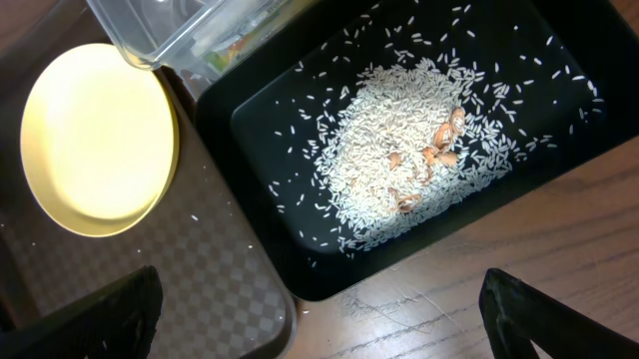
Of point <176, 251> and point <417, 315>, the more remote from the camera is point <176, 251>.
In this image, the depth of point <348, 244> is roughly 0.268 m.
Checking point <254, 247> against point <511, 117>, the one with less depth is point <511, 117>.
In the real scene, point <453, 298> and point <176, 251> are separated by 0.250 m, point to point.
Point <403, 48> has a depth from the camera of 0.251 m.
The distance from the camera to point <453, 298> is 0.251 m.
